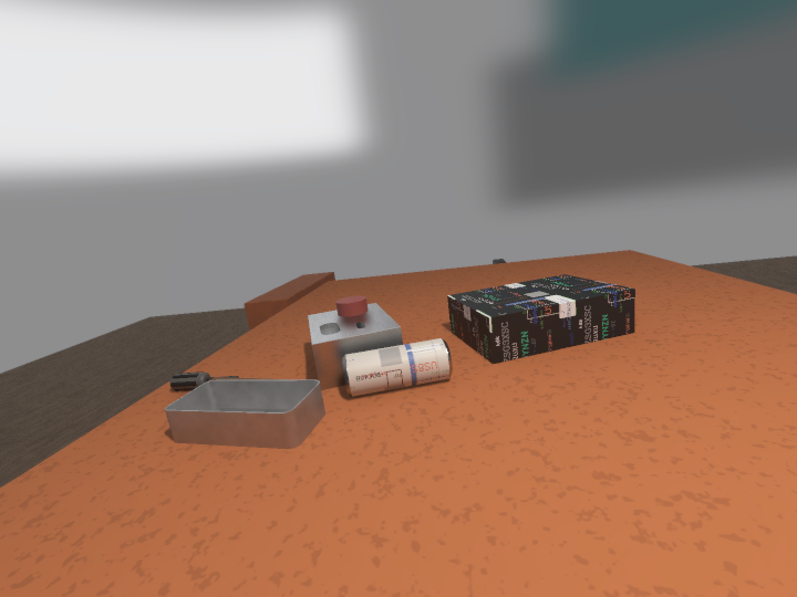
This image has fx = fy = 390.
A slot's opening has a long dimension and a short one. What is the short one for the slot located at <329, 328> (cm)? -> About 2.7 cm
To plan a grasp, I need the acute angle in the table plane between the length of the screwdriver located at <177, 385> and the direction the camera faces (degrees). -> About 80 degrees
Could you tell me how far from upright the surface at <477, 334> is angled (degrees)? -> About 0 degrees
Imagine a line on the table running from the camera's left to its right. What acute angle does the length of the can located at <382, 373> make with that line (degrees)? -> About 8 degrees
